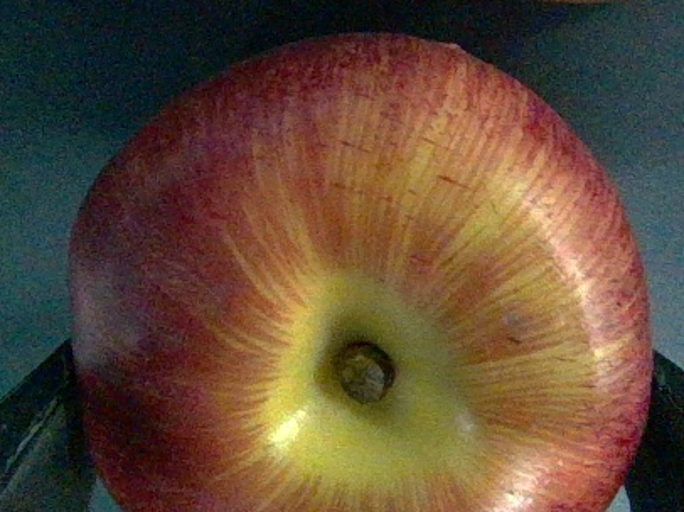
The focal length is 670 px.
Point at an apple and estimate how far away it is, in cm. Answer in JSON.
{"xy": [361, 334], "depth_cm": 7.4}
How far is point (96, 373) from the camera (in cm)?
7.7
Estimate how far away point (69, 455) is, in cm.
7.9
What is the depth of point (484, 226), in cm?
6.9
